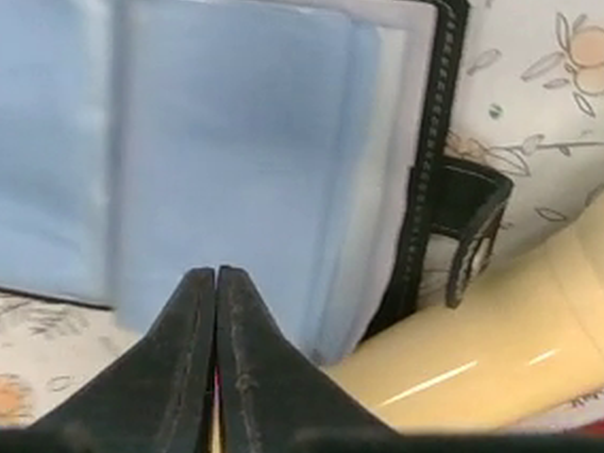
[request] is the camera less than 30 cm away from the surface at (254, 256)
Yes or no?
[reply] yes
[request] distance from the surface at (592, 400) to the surface at (598, 264) (cm)?
[reply] I get 6.9 cm.
[request] Tell me the distance between the surface at (483, 409) and the surface at (254, 256). In cm, please.
[reply] Straight line: 6.7 cm.
[request] is the surface at (483, 409) further away than 36 cm from cam
Yes or no?
[reply] no
[request] i need the depth for the surface at (592, 400)
In cm, please.
[reply] About 23.8 cm from the camera.
[request] Could you check if the surface at (364, 137) is closer to the camera than 9 cm? Yes or no?
[reply] no
